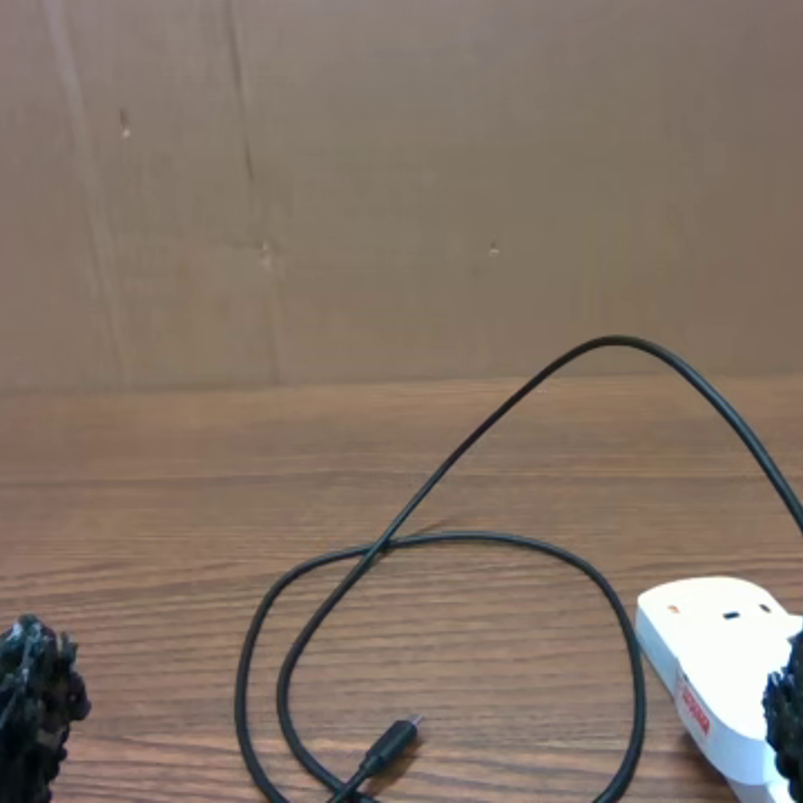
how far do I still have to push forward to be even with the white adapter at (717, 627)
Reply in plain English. The along-axis distance from the fingertips to the white adapter at (717, 627) works out to 17.6 centimetres.
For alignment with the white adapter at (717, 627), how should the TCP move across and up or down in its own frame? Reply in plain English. The sideways and vertical offset from the gripper's axis to the white adapter at (717, 627) is 12.3 centimetres right and 15.2 centimetres down.
